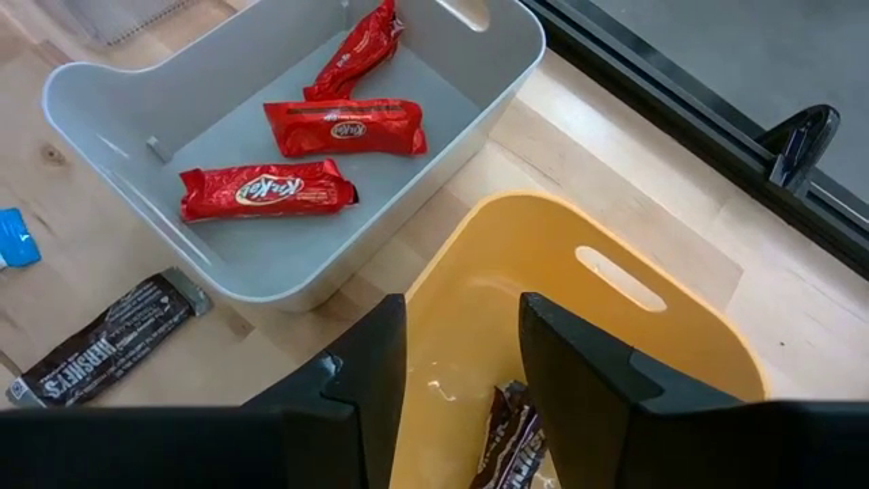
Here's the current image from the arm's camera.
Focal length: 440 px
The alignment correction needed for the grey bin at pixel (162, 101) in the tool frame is 14.7 cm left and 4.5 cm up.
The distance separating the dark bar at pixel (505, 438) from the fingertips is 12.4 cm.
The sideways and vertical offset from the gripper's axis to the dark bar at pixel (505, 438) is 2.4 cm right and 10.3 cm down.
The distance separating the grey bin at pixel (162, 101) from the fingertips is 20.6 cm.
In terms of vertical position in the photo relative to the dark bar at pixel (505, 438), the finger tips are further up.
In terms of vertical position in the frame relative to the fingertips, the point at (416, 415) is further down.
